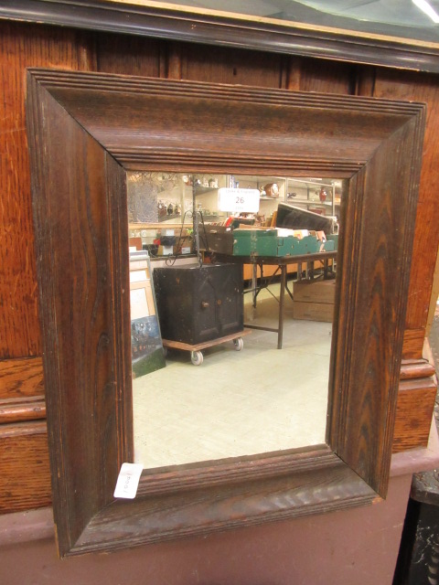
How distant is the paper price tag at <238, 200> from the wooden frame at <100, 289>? Approximately 0.233 m.
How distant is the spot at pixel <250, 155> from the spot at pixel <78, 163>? Approximately 0.223 m.
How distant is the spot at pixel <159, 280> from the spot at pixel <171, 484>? Approximately 0.305 m.
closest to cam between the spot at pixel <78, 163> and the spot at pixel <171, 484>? I'd say the spot at pixel <78, 163>.
